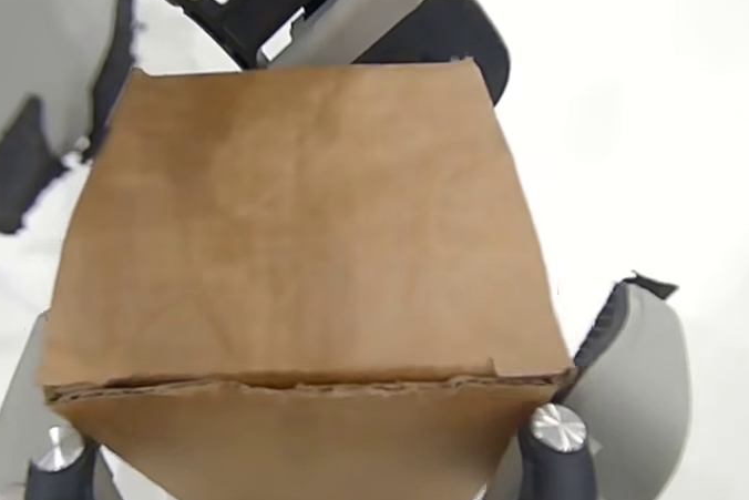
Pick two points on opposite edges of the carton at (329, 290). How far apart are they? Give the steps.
Actual size ≈ 7.9 cm
Opposite edges: (51, 299), (549, 283)
Apparent size = √((549 - 51)² + (299 - 283)²) = 498 px
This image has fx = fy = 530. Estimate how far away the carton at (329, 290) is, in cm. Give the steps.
Distance = focal length · actual size / apparent size = 530 · 7.9 / 498 = 8.4 cm
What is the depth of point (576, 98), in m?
0.232
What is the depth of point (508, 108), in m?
0.232
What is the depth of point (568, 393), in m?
0.081
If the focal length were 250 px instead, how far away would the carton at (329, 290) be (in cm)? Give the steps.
Distance = focal length · actual size / apparent size = 250 · 7.9 / 498 = 4.0 cm
